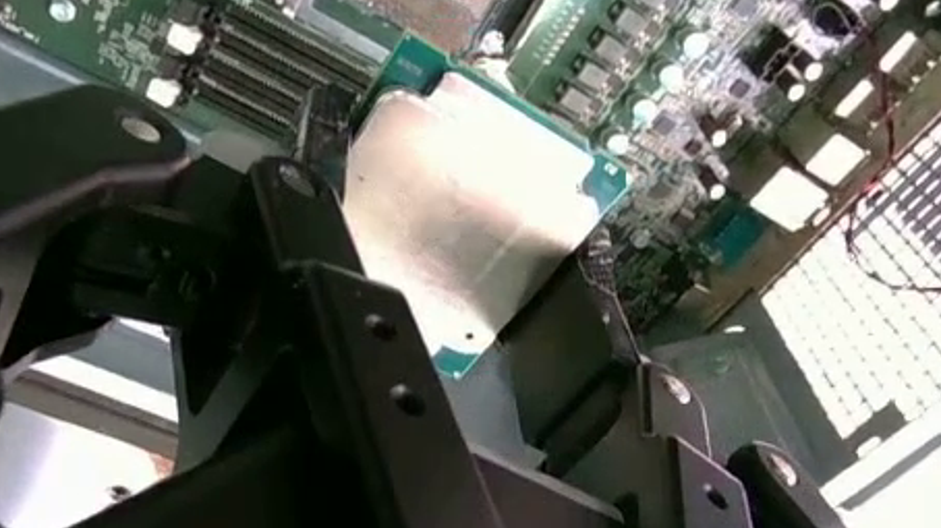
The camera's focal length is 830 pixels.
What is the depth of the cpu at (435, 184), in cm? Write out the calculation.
True span ≈ 4.5 cm
Edge pixels: (364, 122), (543, 279)
Span in the image = √((543 - 364)² + (279 - 122)²) = 238 px
Depth = focal length · true span / span in the image = 830 · 4.5 / 238 = 15.7 cm
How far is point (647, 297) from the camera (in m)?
0.364
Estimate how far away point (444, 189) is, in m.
0.146
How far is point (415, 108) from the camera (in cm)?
14.0
